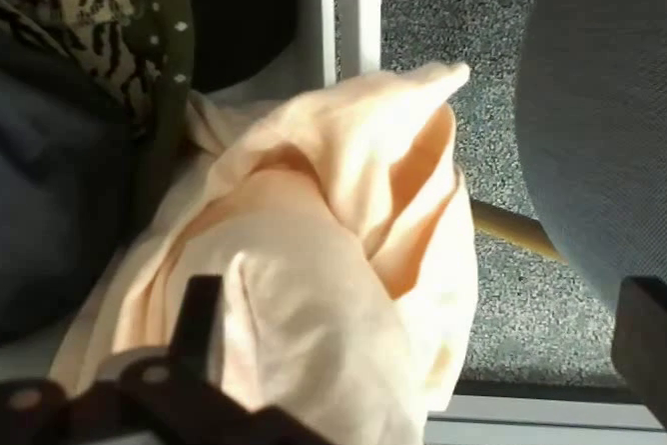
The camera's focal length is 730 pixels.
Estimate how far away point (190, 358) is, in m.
0.124
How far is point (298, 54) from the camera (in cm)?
34.6
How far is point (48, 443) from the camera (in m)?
0.100
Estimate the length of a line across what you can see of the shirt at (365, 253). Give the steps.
True span ≈ 11.3 cm
Opposite edges: (162, 203), (476, 281)
Span in pixels = √((476 − 162)² + (281 − 203)²) = 324 px
